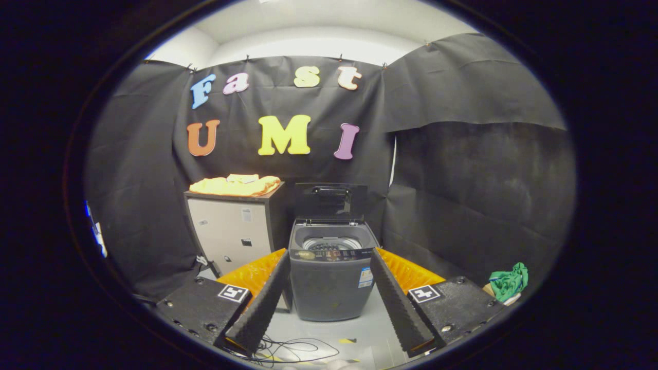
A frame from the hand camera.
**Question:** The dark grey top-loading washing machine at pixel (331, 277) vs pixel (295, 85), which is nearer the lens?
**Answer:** dark grey top-loading washing machine at pixel (331, 277)

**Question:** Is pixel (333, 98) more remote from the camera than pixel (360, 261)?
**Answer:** yes

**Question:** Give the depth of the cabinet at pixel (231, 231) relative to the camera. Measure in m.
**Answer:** 0.568

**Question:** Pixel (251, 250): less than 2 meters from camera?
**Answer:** yes

